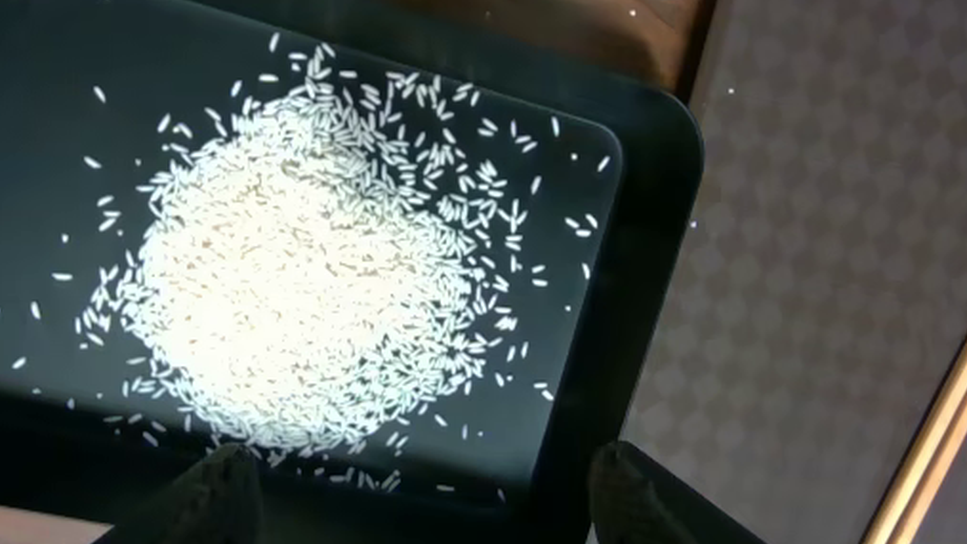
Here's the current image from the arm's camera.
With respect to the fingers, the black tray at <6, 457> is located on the left.
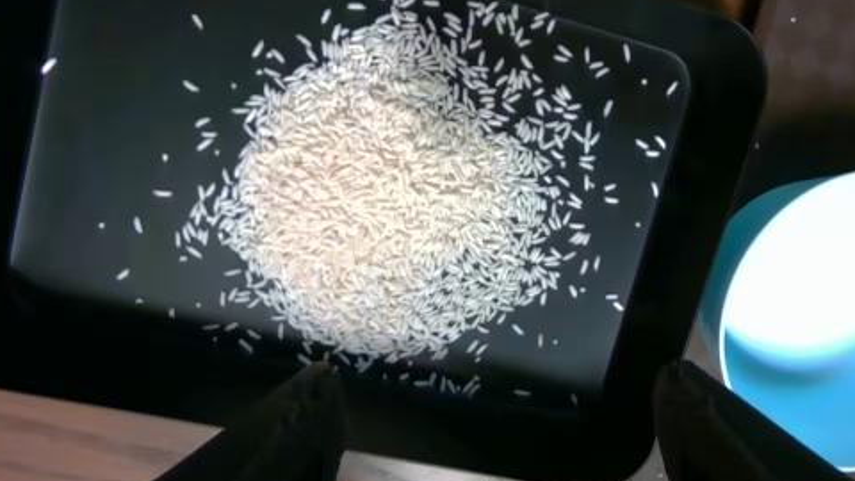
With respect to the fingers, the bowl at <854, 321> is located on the right.
